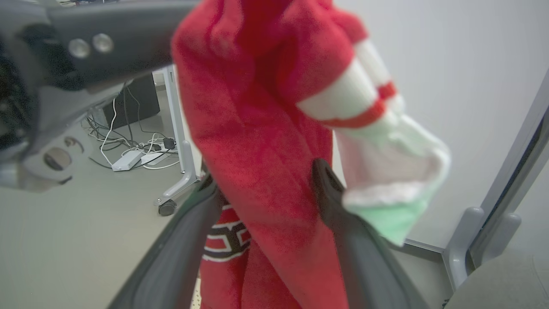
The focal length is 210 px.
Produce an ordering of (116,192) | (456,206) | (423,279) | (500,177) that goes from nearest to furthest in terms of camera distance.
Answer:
(500,177) < (456,206) < (423,279) < (116,192)

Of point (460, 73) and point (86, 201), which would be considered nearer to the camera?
point (460, 73)

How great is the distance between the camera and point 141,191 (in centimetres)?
93.3

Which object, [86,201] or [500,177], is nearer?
[500,177]

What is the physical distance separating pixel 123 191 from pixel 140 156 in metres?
0.310

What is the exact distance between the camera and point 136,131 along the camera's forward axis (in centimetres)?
152.1

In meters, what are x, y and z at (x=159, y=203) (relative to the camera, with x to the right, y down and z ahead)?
(-0.424, 0.188, 0.774)

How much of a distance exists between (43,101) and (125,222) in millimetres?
877

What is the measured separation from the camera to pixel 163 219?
784 millimetres

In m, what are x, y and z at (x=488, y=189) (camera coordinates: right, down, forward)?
(0.516, 0.086, 0.479)

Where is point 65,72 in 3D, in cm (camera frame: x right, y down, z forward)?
(-8.2, -3.2, 7.9)

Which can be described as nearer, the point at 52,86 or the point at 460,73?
the point at 52,86

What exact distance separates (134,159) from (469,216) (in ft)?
4.661

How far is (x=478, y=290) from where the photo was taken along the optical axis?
12.51 inches

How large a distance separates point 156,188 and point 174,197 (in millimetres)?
151

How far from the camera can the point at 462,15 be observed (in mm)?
381

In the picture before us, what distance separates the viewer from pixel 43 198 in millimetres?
871

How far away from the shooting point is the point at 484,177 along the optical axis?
473 mm

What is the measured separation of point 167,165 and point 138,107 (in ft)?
2.824

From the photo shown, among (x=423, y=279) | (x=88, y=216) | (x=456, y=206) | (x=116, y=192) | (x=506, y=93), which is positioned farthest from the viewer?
(x=116, y=192)

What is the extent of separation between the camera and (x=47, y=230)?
0.719 meters

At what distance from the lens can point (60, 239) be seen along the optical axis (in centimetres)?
68.7

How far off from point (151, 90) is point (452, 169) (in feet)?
6.649
